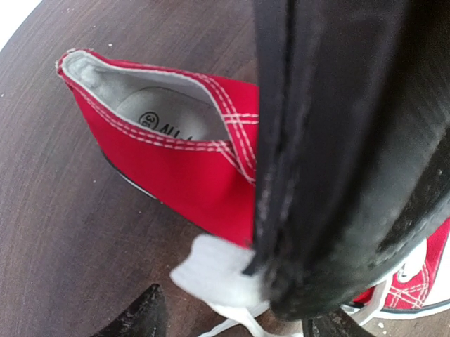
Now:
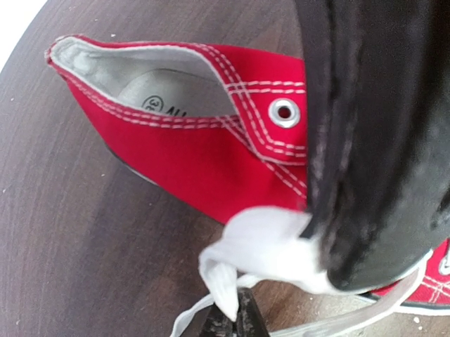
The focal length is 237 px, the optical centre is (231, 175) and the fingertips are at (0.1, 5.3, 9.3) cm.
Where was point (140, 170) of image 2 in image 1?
[137, 182]
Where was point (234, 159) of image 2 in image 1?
[225, 179]
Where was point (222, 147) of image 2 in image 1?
[215, 169]
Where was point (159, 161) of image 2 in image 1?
[158, 177]
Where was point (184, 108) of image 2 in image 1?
[178, 126]
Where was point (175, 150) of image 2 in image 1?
[174, 168]
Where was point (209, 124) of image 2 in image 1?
[206, 148]
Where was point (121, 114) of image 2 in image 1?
[128, 131]
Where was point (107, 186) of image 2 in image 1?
[98, 192]
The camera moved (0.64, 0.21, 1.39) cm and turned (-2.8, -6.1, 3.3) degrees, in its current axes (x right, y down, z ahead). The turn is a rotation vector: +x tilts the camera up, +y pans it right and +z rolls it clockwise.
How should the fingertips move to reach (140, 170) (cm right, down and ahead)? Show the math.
Same point in image 1: (137, 182)
Lens distortion: small
Without the rotation = (137, 182) rotated by (2.8, 6.1, -3.3) degrees = (165, 175)
Disparity in x = 165 - 140 = 25 px
Pixels from centre = 165 - 231 = -66 px
Depth = (focal length * move right - pixels from centre * move ahead) / disparity = (237 * 0.64 - (-66) * 1.39) / 25 = (151.68 - (-91.74)) / 25 = 243.42 / 25 = 9.7 cm
Right of the camera ≈ -3.9 cm
Down from the camera ≈ -0.2 cm
From the fingertips = (right, down, depth) - fingertips = (-3.9, -0.2, 9.7) - (0.1, 5.3, 9.3) = (-4.0, -5.5, 0.4) cm
Would the fingertips close on that exact spot? no
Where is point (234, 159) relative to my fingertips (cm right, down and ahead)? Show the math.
Same point in image 1: (225, 179)
Lens distortion: small
Without the rotation = (225, 179) rotated by (2.8, 6.1, -3.3) degrees = (250, 167)
Disparity in x = 250 - 234 = 16 px
Pixels from centre = 250 - 231 = 19 px
Depth = (focal length * move right - pixels from centre * move ahead) / disparity = (237 * 0.64 - 19 * 1.39) / 16 = (151.68 - 26.41) / 16 = 125.27 / 16 = 7.8 cm
Right of the camera = (x - centre x) * depth / focal length = (234 - 231) * 7.8 / 237 = 0.1 cm
Down from the camera = (y - centre y) * depth / focal length = (159 - 175) * 7.8 / 237 = -0.5 cm
From the fingertips = (right, down, depth) - fingertips = (0.1, -0.5, 7.8) - (0.1, 5.3, 9.3) = (0.0, -5.8, -1.5) cm
Would the fingertips close on that exact spot? no
